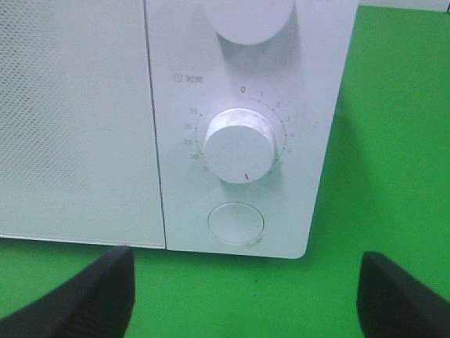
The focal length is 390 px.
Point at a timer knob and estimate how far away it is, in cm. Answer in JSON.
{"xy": [240, 145], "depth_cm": 19.3}
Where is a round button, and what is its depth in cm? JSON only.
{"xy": [235, 222], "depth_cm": 24.3}
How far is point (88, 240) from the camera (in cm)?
25.9
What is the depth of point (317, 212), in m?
0.328
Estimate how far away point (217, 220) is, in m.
0.243
